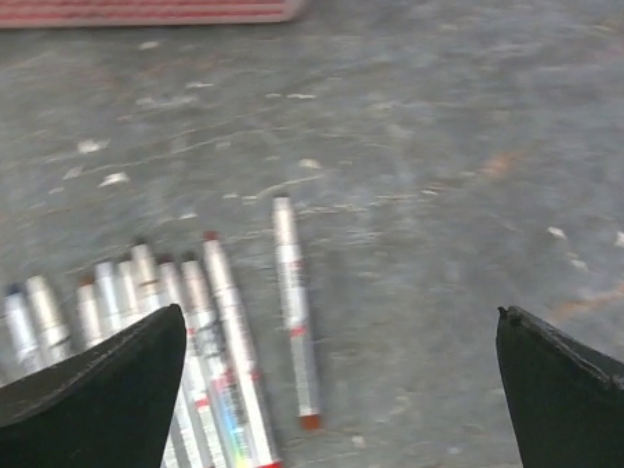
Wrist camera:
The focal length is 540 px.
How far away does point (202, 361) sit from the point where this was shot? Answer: Depth: 0.275 m.
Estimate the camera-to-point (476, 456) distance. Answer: The camera is 0.283 m from point (476, 456).
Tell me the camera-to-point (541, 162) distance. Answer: 0.345 m from the camera.
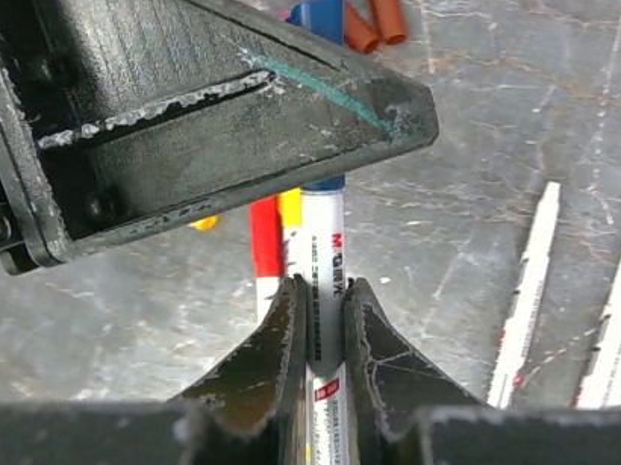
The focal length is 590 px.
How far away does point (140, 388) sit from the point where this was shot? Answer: Depth: 0.288 m.
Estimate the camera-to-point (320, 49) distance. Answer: The camera is 0.117 m from point (320, 49).
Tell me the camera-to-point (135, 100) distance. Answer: 0.125 m from the camera.
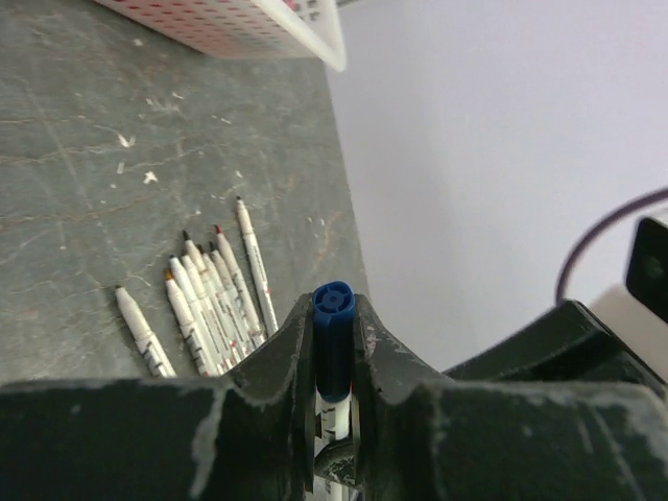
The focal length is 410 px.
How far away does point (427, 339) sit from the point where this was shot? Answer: Depth: 0.750 m.
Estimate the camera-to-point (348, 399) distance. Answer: The camera is 0.127 m from point (348, 399).
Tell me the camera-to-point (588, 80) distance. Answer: 0.634 m from the camera.
